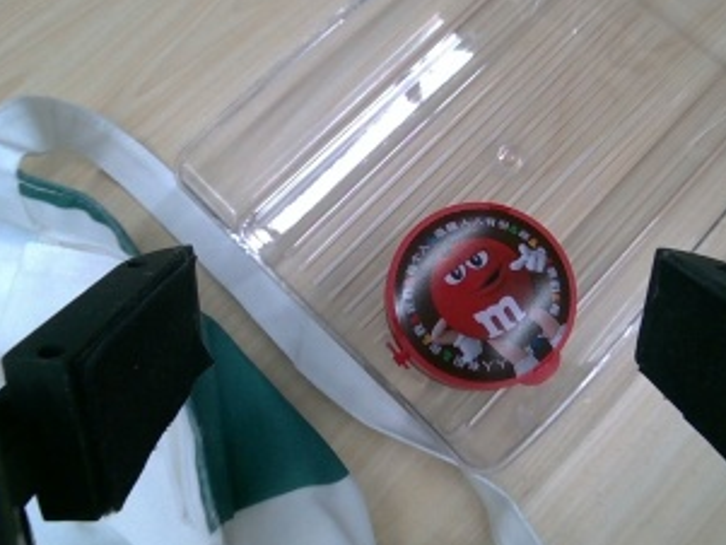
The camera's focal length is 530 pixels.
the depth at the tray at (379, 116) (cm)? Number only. 27.9
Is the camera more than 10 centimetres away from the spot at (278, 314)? yes
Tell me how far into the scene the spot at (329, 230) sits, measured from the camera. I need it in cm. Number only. 26.7
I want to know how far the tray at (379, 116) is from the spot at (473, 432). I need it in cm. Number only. 16.8
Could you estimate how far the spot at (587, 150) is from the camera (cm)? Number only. 27.0
